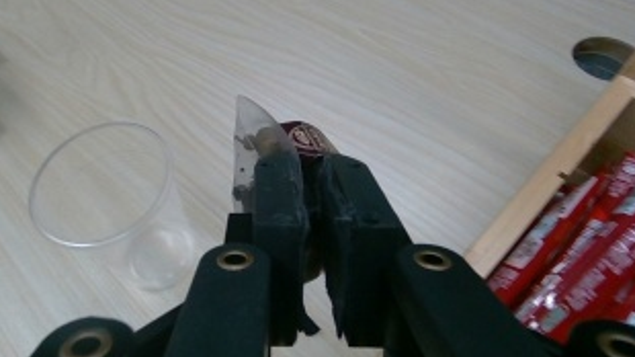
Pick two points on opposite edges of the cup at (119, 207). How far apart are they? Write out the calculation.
True span ≈ 6.6 cm
Edges: (95, 254), (159, 134)
Apparent span = sqrt((159 - 95)^2 + (254 - 134)^2) = 136 px
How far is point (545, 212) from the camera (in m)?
0.202
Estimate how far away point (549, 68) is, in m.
0.342
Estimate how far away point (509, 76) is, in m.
0.342
